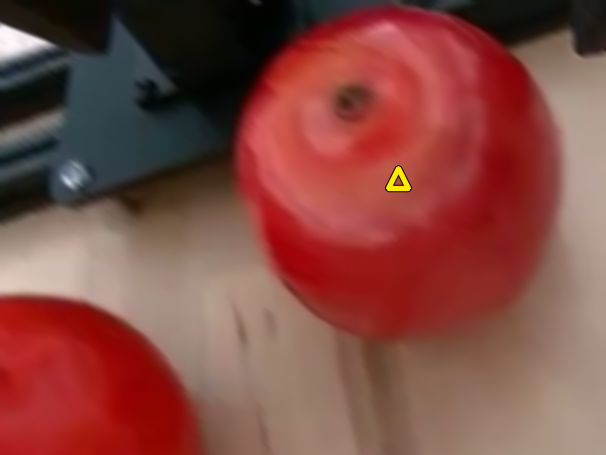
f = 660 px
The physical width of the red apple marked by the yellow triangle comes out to 6.4 centimeters.
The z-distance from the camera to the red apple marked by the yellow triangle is 12.1 centimeters.
